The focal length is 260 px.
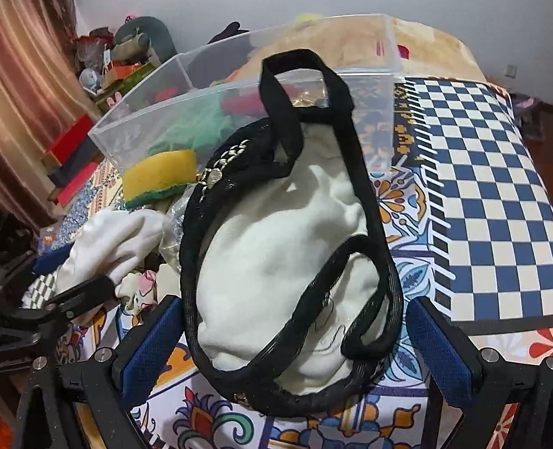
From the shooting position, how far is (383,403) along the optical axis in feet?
0.281

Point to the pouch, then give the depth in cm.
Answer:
(110, 242), 14.8 cm

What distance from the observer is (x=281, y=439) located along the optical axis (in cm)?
8.7

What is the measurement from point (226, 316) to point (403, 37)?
31.76 inches

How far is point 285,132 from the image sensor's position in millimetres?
99

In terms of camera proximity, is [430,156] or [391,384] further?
[430,156]

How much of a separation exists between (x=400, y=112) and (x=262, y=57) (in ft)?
0.532

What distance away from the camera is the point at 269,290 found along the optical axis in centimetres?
9.2

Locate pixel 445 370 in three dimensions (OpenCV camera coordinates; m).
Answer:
(0.054, 0.048, 0.062)

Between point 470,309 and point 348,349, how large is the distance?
0.220 feet

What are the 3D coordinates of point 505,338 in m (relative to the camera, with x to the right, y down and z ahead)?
(0.107, 0.054, 0.079)

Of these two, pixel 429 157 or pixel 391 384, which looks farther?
pixel 429 157

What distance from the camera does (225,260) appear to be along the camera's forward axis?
0.322 feet

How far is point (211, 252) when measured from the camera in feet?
0.332

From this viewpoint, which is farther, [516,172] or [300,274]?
[516,172]

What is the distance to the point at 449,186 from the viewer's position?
138 mm

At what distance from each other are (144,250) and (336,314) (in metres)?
0.123

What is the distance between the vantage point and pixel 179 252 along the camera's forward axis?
110 mm
